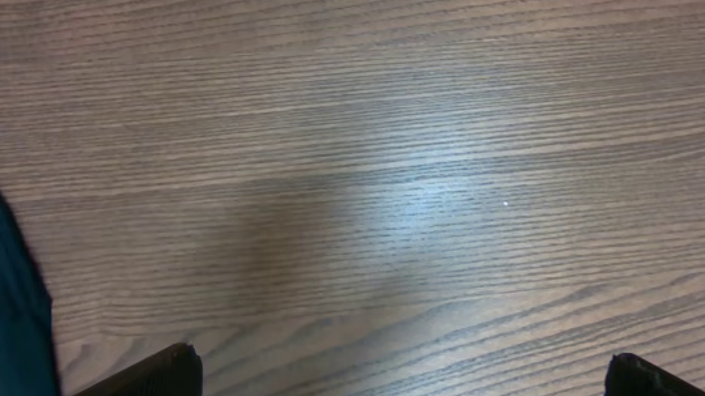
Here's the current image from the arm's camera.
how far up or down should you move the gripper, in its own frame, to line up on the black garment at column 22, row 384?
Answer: down 12.6 centimeters
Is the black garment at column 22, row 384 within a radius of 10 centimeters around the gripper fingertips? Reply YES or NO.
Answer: NO
